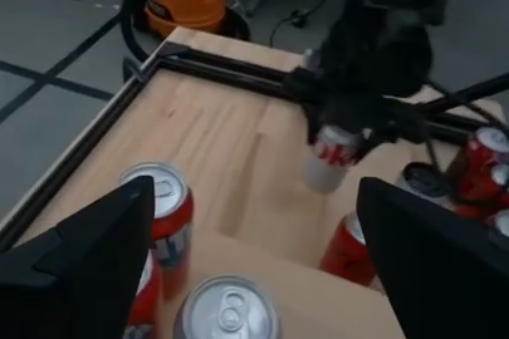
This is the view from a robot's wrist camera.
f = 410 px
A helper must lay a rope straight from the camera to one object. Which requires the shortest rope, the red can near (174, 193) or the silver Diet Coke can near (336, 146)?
the red can
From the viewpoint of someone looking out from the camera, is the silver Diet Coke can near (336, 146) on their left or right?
right
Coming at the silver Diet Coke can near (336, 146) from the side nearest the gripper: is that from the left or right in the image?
left
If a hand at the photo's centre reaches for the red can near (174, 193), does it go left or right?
left
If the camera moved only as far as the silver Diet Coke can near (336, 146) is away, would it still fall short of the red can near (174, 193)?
no
